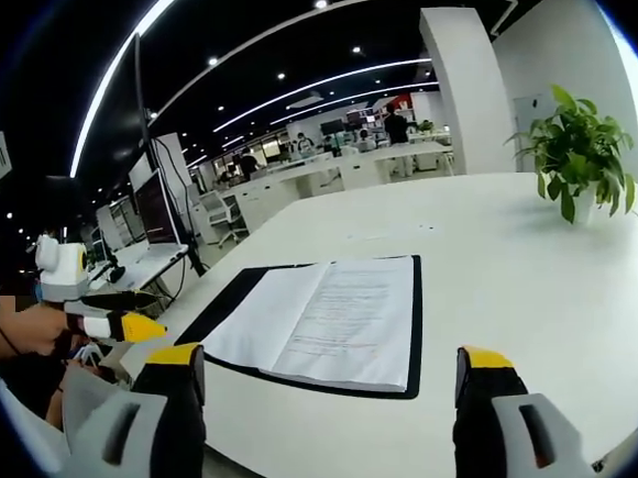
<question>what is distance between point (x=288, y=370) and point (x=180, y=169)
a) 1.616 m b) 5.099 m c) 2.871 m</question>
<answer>b</answer>
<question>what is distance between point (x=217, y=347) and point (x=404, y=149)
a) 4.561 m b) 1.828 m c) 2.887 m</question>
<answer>c</answer>
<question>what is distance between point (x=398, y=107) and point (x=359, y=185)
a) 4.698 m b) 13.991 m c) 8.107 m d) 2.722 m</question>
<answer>a</answer>
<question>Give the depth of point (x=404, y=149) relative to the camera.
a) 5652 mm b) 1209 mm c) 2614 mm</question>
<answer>c</answer>
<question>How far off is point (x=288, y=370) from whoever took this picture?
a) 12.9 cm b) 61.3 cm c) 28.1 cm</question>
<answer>c</answer>
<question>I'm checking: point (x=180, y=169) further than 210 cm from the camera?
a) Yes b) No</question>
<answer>a</answer>
